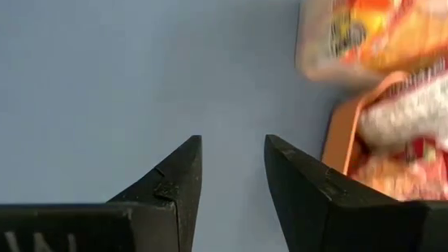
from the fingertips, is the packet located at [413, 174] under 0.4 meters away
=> Yes.
